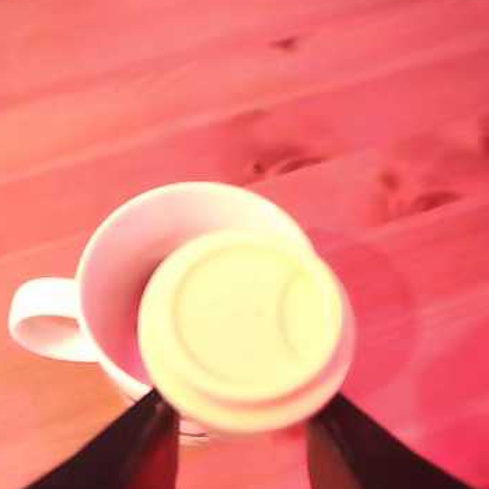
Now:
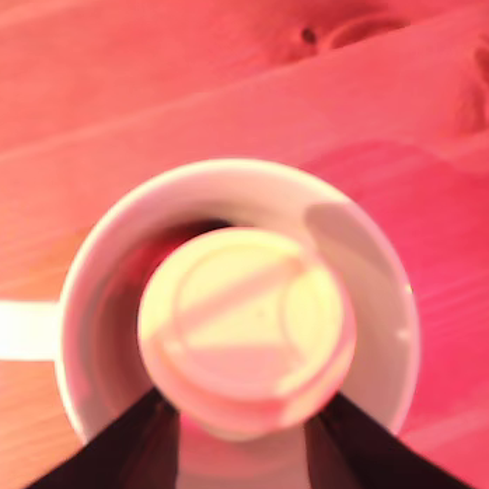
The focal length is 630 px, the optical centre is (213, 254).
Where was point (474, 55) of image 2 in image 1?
[377, 175]
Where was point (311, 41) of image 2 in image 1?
[260, 171]
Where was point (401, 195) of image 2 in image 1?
[334, 265]
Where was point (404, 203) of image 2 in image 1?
[337, 271]
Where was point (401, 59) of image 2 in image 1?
[325, 180]
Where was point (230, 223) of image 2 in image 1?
hidden
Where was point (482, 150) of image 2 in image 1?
[391, 234]
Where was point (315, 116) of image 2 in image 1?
hidden
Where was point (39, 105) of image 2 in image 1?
[69, 215]
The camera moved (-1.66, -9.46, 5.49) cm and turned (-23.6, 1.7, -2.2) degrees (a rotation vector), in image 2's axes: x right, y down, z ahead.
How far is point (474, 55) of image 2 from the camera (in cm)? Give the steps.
Same point in image 1: (377, 175)
Lens distortion: small
With the camera's turn undone = (377, 175) rotated by (23.6, -1.7, 2.2) degrees = (389, -111)
Parallax in y = -111 - 55 = -166 px
Pixels from centre = -111 - 254 = -365 px
Depth = (focal length · move down - pixels from centre · move ahead) / parallax = (630 · (-9.46) - (-365) · 5.49) / (-166) = (-5959.8 - (-2003.85)) / (-166) = -3955.95 / (-166) = 23.8 cm
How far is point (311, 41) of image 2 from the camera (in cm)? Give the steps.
Same point in image 1: (260, 171)
Lens distortion: small
With the camera's turn undone = (260, 171) rotated by (23.6, -1.7, 2.2) degrees = (256, -124)
Parallax in y = -124 - 41 = -165 px
Pixels from centre = -124 - 254 = -378 px
Depth = (focal length · move down - pixels from centre · move ahead) / parallax = (630 · (-9.46) - (-378) · 5.49) / (-165) = (-5959.8 - (-2075.22)) / (-165) = -3884.58 / (-165) = 23.5 cm
